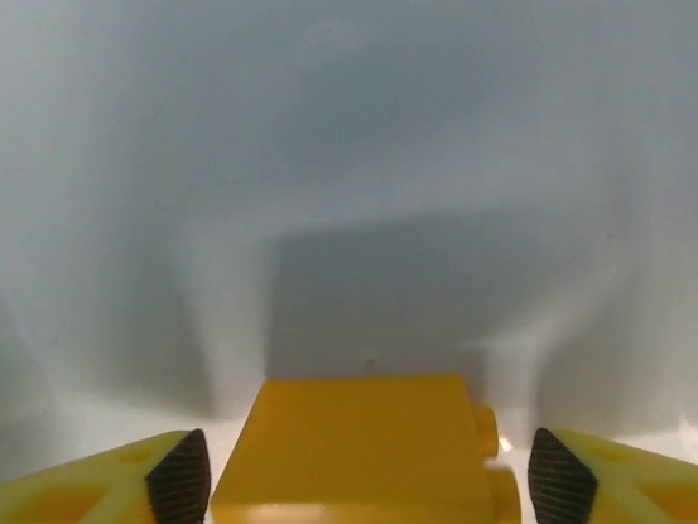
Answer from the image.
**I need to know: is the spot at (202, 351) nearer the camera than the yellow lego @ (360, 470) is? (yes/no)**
No

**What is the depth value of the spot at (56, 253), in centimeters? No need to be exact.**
From the lens, the spot at (56, 253) is about 9 cm away.

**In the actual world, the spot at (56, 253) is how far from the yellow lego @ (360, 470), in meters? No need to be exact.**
The straight-line distance between the spot at (56, 253) and the yellow lego @ (360, 470) is 0.07 m.

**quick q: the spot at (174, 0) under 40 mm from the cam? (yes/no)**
No

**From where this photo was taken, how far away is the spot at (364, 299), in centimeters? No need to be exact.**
The range from the camera to the spot at (364, 299) is 9 cm.

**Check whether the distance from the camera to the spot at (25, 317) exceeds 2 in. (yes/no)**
Yes

